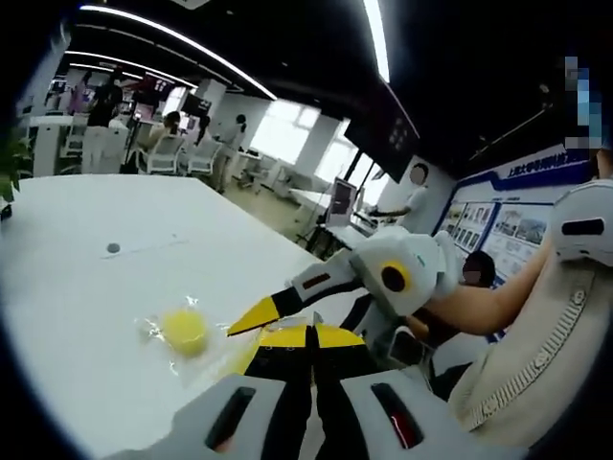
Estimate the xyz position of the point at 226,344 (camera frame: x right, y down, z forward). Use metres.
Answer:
(-0.157, 0.215, 0.314)

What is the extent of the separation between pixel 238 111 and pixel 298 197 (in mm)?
5061

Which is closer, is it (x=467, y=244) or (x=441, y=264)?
(x=441, y=264)

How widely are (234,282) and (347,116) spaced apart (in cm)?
520.7

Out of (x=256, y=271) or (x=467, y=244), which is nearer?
(x=256, y=271)

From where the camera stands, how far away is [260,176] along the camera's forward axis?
4658 millimetres

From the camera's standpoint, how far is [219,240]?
641 millimetres

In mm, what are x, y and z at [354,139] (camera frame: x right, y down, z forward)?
(186, -378, 777)

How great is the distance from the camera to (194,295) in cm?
38.0

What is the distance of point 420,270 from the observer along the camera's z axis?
12.8 centimetres

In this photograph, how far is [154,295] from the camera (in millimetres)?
309

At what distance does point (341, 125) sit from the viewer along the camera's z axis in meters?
4.740

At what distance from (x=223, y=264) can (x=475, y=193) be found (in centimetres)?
366.8

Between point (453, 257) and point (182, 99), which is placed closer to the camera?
point (453, 257)

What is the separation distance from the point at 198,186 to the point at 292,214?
3.435 metres

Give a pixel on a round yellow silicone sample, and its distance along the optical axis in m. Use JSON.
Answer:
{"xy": [183, 331], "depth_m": 0.253}

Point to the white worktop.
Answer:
(86, 287)

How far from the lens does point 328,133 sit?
15.993ft

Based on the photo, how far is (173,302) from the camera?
1.075 feet
